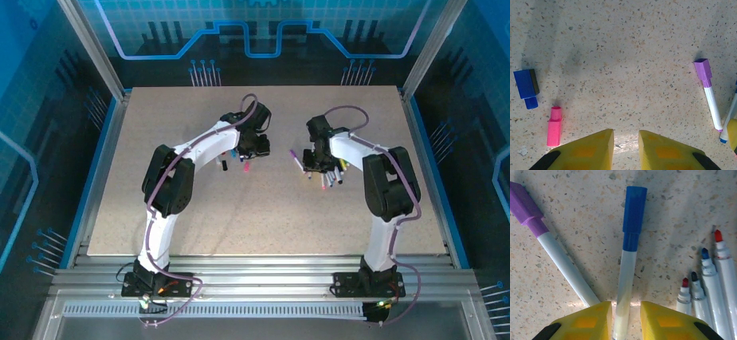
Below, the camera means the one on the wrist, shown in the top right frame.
Looking at the spot at pixel (709, 79) and the loose pink cap @ (554, 121), the one further back is the spot at pixel (709, 79).
The camera depth at the table @ (628, 52) is 14.4 cm.
How much farther the spot at pixel (653, 117) is than the spot at pixel (545, 94) from the camera: 3.7 cm.
